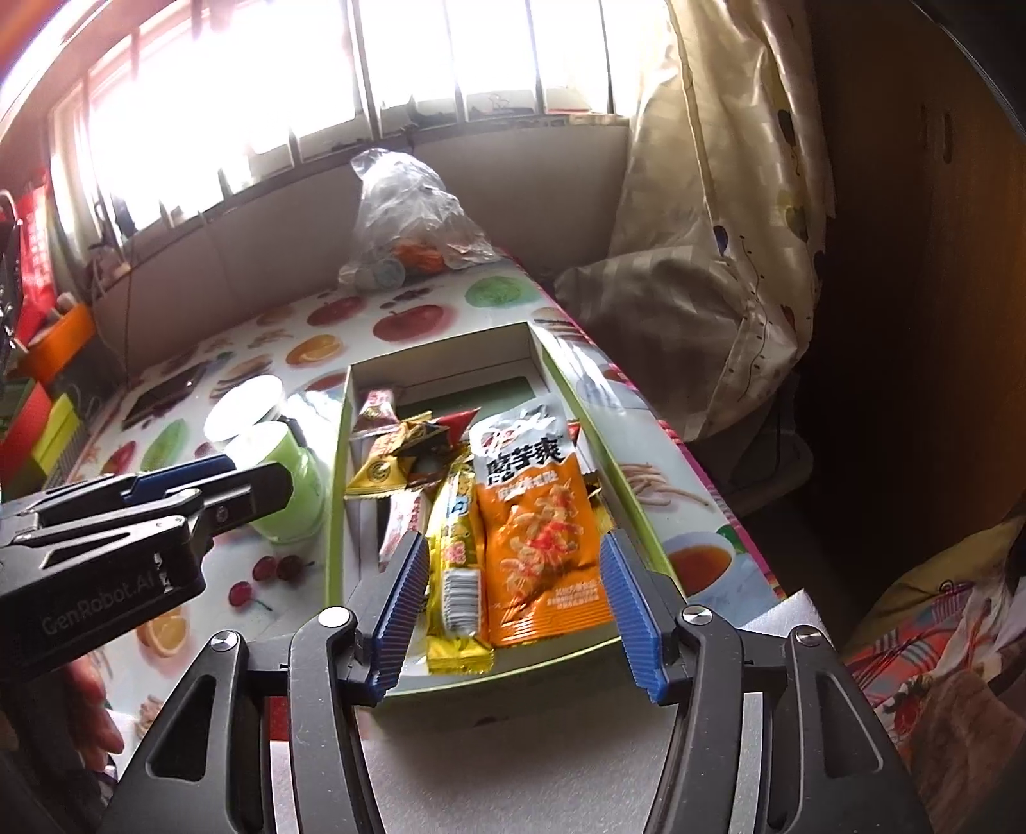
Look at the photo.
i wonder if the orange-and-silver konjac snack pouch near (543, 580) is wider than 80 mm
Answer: No.
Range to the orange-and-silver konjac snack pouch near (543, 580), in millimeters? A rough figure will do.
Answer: 154 mm.
